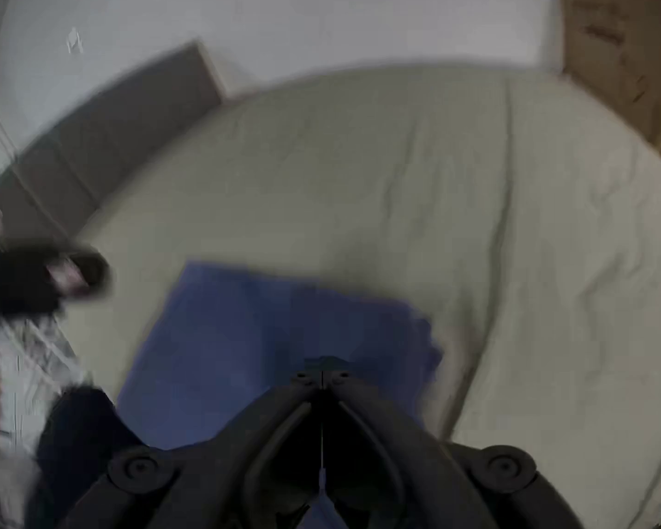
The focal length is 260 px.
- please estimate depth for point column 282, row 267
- 0.250 m
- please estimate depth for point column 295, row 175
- 0.349 m
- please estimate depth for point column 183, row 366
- 0.203 m
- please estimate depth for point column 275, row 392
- 0.084 m
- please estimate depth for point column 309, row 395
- 0.086 m
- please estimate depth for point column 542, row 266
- 0.179 m
